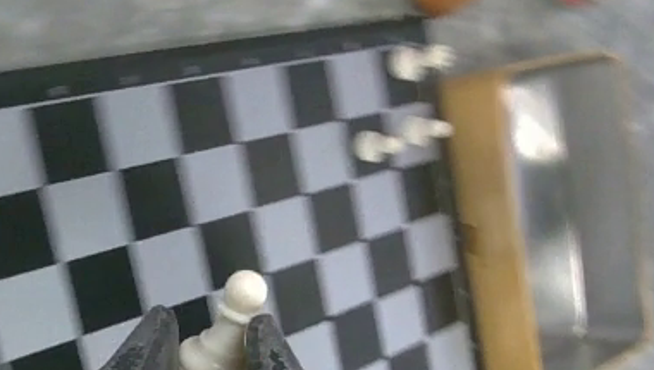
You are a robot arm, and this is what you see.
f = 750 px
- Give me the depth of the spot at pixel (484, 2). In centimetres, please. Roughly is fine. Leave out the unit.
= 48
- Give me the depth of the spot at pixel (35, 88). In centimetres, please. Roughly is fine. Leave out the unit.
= 29
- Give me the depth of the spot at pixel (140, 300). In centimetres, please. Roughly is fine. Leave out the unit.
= 31
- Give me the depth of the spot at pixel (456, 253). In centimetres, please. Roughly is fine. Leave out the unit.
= 44
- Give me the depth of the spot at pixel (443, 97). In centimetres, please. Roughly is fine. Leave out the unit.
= 44
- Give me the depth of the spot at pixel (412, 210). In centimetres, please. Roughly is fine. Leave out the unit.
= 41
